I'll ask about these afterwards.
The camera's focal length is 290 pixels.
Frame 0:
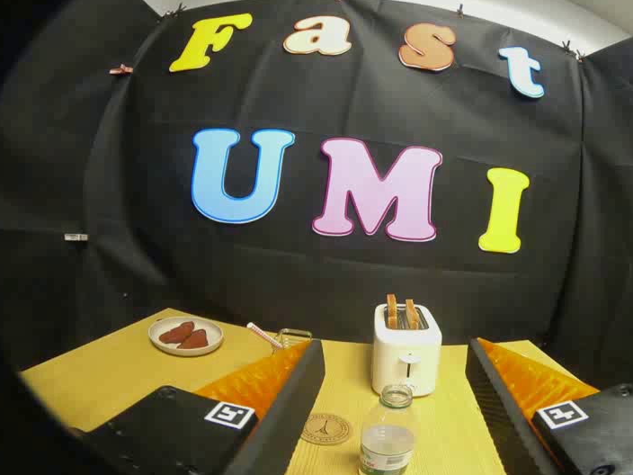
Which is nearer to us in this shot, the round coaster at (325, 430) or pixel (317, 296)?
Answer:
the round coaster at (325, 430)
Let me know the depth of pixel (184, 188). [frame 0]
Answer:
0.906 m
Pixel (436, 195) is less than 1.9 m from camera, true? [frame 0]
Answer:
yes
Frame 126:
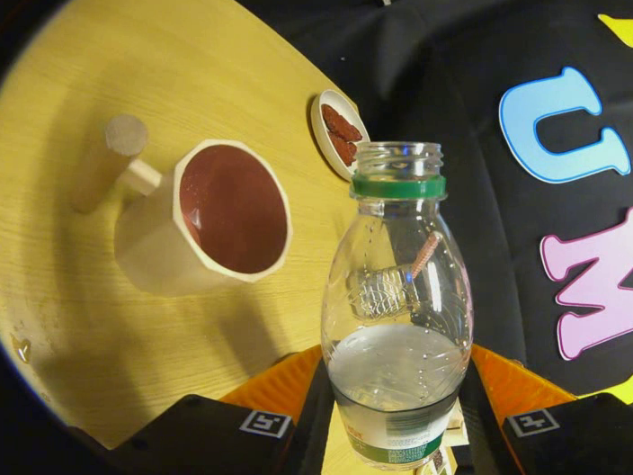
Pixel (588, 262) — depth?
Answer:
0.436 m
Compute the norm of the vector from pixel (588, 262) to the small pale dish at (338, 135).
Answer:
0.648 m
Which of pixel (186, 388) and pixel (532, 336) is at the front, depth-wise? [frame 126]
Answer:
pixel (186, 388)
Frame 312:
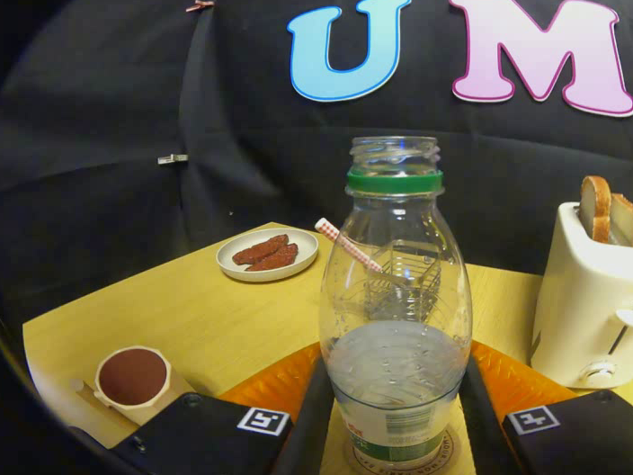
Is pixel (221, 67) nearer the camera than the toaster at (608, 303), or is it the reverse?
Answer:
the toaster at (608, 303)
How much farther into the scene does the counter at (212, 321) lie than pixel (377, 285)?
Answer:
0.338 m
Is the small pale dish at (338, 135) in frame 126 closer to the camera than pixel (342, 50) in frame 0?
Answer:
yes
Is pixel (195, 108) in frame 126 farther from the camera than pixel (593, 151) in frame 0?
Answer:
no
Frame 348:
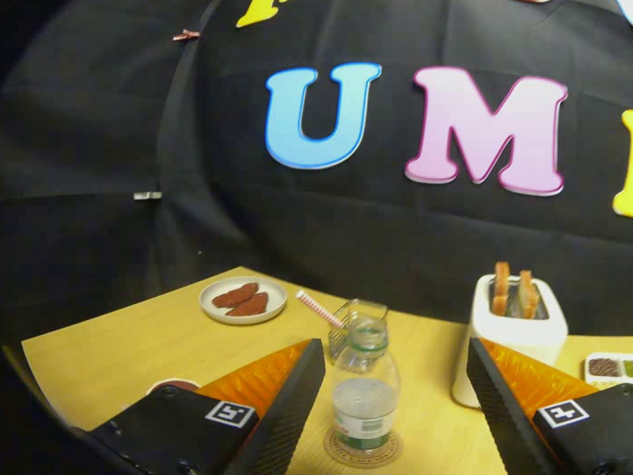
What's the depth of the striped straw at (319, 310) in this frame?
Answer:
0.454 m
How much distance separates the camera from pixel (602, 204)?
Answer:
0.402 m
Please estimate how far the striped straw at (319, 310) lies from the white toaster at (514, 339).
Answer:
0.289 m
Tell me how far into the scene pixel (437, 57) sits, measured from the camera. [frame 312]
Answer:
0.425 m
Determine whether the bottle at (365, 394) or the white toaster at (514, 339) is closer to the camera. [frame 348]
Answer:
the bottle
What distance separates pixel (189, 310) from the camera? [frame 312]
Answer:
0.463 m
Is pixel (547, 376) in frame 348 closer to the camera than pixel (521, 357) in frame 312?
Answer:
yes
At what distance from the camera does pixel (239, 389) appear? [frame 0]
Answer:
0.098 m
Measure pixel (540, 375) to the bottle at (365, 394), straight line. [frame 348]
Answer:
0.160 m
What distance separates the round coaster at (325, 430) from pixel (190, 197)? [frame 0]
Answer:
0.826 m
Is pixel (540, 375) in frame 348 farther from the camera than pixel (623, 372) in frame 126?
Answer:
no
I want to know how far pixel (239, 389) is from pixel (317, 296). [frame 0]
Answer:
0.765 m
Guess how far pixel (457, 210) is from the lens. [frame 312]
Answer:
0.512 m
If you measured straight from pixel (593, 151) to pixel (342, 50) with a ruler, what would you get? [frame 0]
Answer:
1.037 m
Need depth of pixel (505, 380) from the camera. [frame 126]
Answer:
0.085 m
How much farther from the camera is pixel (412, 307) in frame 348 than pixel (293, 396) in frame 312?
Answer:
0.577 m
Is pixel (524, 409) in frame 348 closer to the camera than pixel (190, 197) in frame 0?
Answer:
yes
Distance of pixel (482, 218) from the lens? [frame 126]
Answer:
0.574 m
